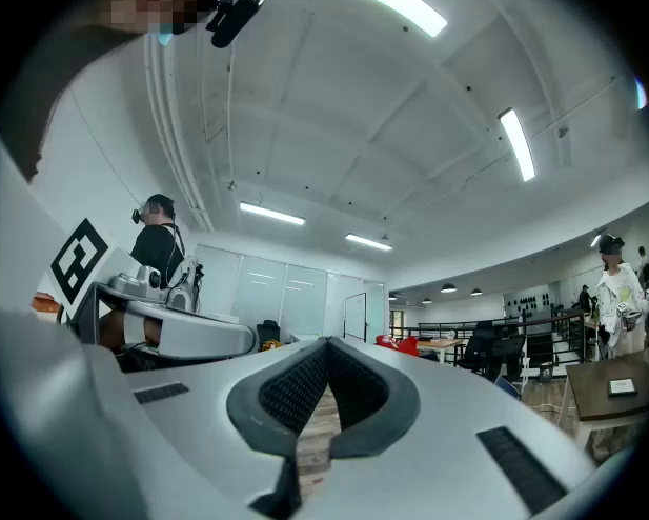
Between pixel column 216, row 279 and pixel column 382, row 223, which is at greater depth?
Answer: Pixel column 382, row 223.
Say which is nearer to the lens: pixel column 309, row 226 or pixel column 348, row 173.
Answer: Pixel column 348, row 173.
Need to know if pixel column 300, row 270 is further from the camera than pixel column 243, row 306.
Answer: Yes.
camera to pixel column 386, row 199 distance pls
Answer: About 3.46m.
